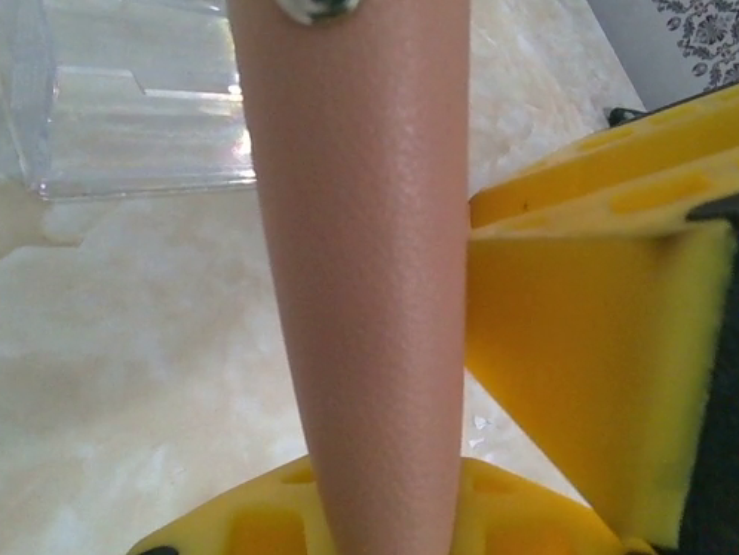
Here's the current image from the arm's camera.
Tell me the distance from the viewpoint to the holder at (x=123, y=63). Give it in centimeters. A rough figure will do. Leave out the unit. 24
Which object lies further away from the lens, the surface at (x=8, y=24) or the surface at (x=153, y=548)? surface at (x=8, y=24)
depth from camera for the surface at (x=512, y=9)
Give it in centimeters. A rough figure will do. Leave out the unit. 48
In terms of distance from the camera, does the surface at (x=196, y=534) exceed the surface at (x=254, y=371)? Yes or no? no
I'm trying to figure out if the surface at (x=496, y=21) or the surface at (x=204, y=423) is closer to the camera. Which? surface at (x=204, y=423)
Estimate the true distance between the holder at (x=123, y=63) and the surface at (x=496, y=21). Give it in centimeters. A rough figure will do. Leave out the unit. 32
